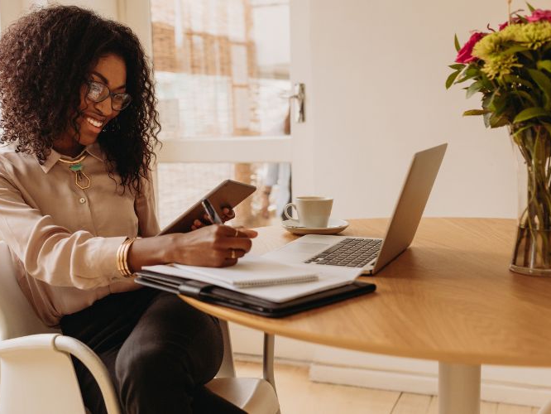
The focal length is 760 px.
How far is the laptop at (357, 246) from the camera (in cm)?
139.6
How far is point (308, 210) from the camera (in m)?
1.671
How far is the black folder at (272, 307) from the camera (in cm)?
113.8
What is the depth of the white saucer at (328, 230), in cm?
166.8
